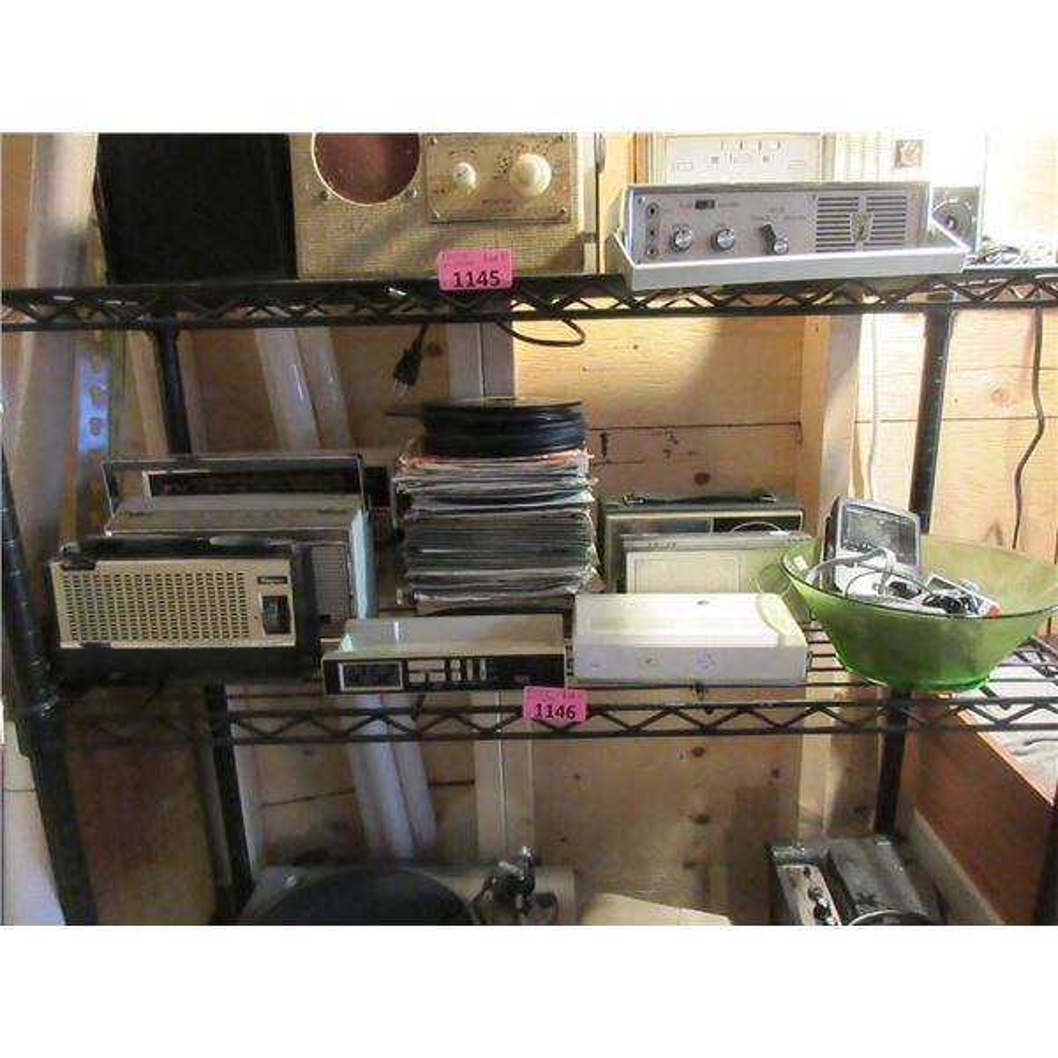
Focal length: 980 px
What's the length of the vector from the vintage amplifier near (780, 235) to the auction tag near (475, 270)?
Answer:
0.30 metres
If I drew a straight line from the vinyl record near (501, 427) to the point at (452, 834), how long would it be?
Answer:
0.69 metres
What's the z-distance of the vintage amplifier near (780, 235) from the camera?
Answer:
0.96 metres
